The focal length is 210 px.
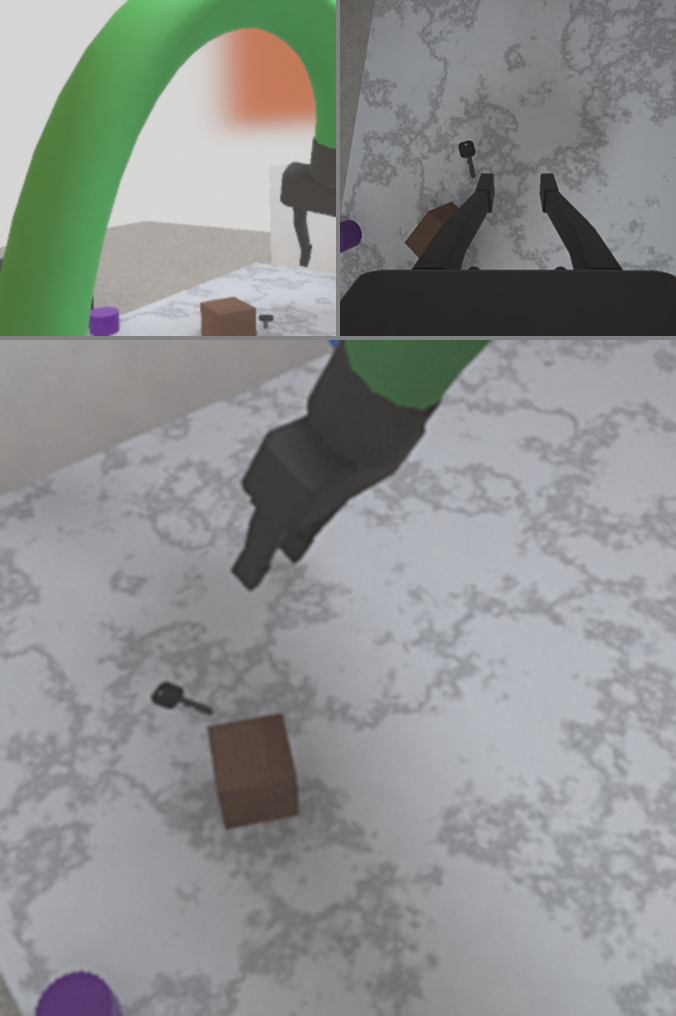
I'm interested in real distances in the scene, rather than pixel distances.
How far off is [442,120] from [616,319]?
0.922ft

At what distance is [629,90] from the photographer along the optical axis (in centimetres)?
22.7

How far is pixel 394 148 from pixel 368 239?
0.489 ft

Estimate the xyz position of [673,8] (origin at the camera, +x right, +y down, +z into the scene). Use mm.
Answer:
(178, -172, 212)

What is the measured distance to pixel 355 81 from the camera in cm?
118.1

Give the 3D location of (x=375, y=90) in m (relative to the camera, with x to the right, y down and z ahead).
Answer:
(-0.194, -0.114, 0.313)

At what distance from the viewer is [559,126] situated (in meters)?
0.249

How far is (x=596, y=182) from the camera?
24.2 centimetres

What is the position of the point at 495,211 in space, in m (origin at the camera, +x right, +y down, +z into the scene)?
(-0.015, 0.057, 0.276)

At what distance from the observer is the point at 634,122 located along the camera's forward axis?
22.8cm

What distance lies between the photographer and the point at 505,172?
270 millimetres

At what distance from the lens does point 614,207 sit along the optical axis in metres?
0.238

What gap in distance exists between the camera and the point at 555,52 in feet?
0.805

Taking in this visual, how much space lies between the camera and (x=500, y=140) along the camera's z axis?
0.269 m
